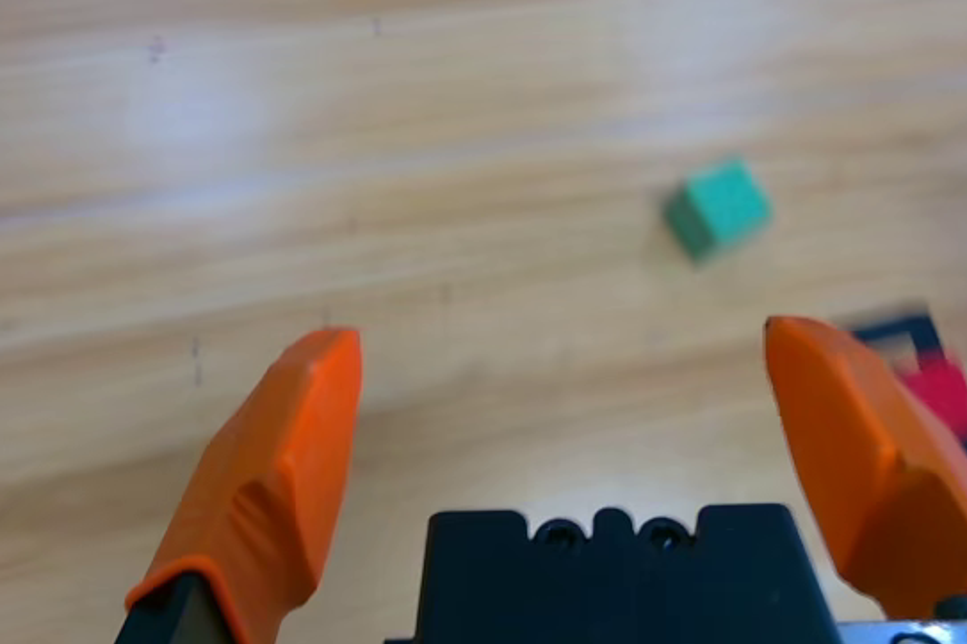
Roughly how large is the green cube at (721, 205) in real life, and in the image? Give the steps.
Real size ≈ 5.3 cm
Opposite edges: (674, 229), (760, 186)
Apparent size = sqrt((760 - 674)^2 + (229 - 186)^2) = 96 px
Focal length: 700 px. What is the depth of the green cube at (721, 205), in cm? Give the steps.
Depth = focal length * real size / apparent size = 700 * 5.3 / 96 = 38.6 cm
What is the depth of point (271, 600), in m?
0.09
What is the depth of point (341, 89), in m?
0.43
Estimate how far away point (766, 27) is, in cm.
48.4
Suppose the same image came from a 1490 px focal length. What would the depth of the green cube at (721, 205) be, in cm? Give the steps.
Depth = focal length * real size / apparent size = 1490 * 5.3 / 96 = 82.3 cm
